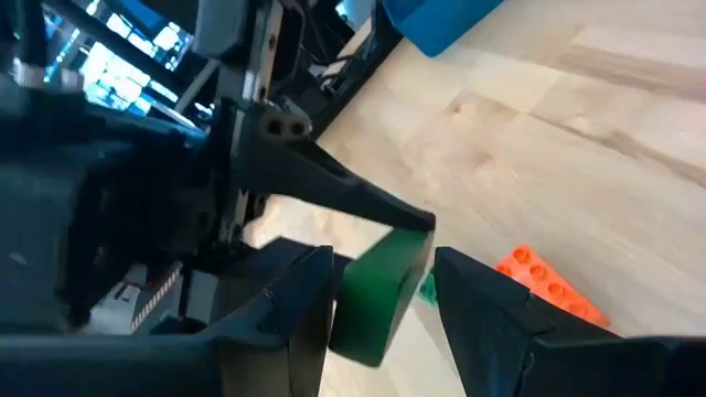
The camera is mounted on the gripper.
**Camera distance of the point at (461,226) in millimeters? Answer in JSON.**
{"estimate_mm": 303}

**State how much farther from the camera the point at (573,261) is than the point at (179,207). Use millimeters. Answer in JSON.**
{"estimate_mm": 96}

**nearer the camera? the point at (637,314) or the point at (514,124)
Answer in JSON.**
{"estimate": "point at (637,314)"}

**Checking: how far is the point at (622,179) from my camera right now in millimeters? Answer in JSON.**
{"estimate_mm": 232}

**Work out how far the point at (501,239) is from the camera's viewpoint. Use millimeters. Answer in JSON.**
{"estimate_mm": 272}

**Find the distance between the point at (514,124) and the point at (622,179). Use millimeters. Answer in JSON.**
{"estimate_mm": 106}

